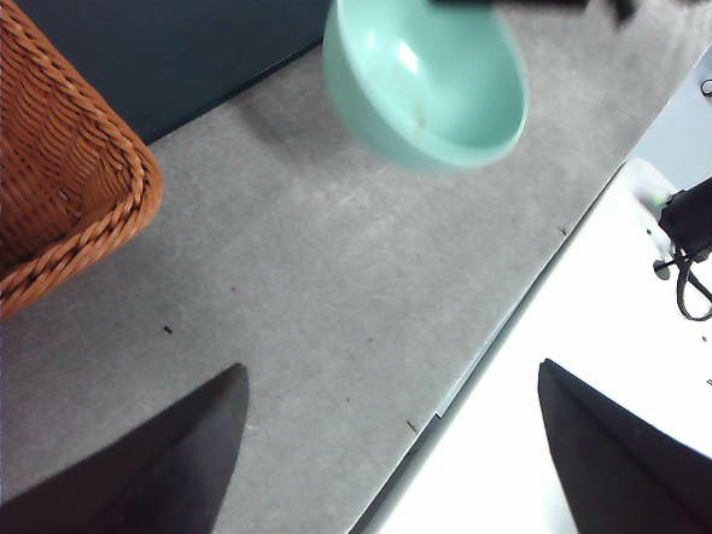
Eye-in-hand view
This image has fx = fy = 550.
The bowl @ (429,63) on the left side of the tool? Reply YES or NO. NO.
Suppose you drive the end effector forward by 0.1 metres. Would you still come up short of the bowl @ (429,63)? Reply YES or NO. YES.
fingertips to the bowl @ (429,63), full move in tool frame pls 0.022 metres right, 0.056 metres up and 0.292 metres forward.
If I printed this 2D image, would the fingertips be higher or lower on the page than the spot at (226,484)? Higher.
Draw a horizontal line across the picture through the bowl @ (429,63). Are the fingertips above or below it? Below.
